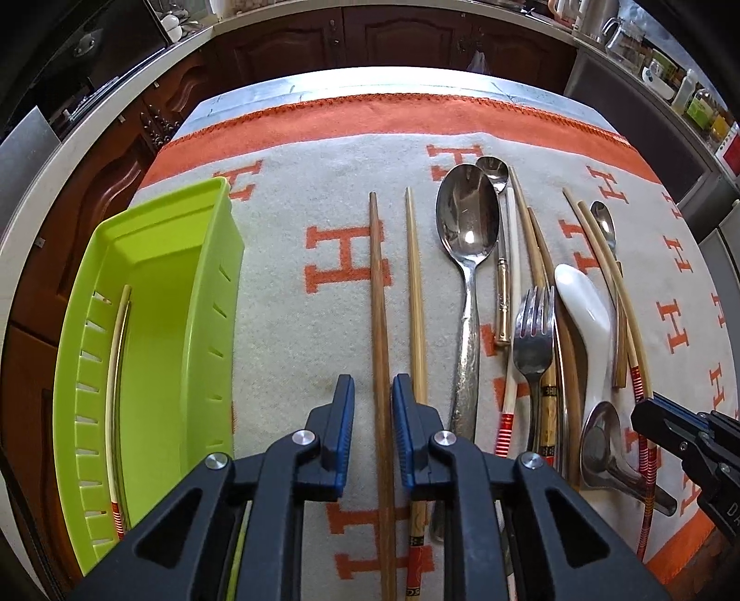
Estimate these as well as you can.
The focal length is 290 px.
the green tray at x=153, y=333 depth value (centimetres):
14.0
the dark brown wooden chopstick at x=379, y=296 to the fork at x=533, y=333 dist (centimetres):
7.9
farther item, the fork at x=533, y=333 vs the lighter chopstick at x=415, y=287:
lighter chopstick
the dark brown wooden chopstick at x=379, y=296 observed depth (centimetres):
14.3
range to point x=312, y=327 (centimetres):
14.0
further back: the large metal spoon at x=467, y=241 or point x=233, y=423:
large metal spoon at x=467, y=241
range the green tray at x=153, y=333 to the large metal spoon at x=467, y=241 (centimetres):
19.5
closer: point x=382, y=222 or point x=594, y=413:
point x=594, y=413
